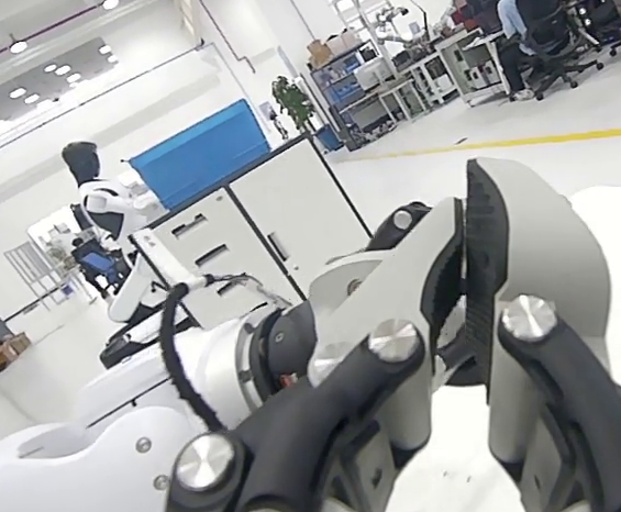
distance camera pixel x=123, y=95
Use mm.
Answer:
6931 millimetres
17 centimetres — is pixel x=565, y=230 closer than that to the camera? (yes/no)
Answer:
yes
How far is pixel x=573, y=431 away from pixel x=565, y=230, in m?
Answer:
0.046 metres
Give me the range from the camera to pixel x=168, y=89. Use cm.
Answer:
697.8 centimetres
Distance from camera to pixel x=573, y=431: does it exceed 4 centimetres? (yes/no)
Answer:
yes
